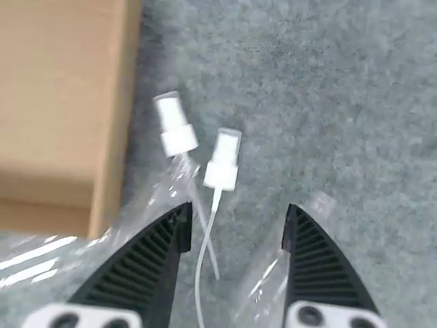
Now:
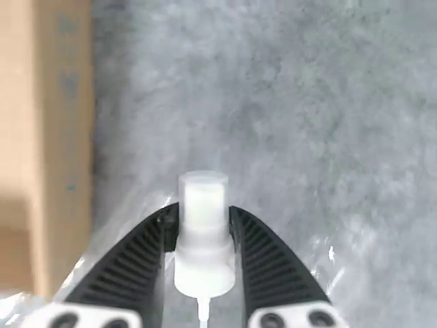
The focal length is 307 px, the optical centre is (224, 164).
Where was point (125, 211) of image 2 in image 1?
[148, 187]
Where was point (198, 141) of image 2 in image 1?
[203, 134]
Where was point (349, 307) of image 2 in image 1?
hidden
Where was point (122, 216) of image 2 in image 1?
[145, 192]
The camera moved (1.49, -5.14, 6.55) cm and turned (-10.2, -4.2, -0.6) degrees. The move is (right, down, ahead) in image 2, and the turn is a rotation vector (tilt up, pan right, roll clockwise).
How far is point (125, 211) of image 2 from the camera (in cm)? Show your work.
Same point in image 1: (148, 187)
Lens distortion: small
Without the rotation = (148, 187) rotated by (10.2, 4.2, 0.6) degrees = (171, 132)
Shift in y = 132 − 211 = -79 px
Pixels from centre = 132 − 164 = -32 px
Depth = (focal length × move down − pixels from centre × move ahead) ÷ shift = (307 × (-5.14) − (-32) × 6.55) ÷ (-79) = (-1577.98 − (-209.6)) ÷ (-79) = -1368.38 ÷ (-79) = 17.3 cm
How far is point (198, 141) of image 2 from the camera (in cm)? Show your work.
Same point in image 1: (203, 134)
Lens distortion: small
Without the rotation = (203, 134) rotated by (10.2, 4.2, 0.6) degrees = (226, 77)
Shift in y = 77 − 141 = -64 px
Pixels from centre = 77 − 164 = -87 px
Depth = (focal length × move down − pixels from centre × move ahead) ÷ shift = (307 × (-5.14) − (-87) × 6.55) ÷ (-64) = (-1577.98 − (-569.85)) ÷ (-64) = -1008.13 ÷ (-64) = 15.8 cm
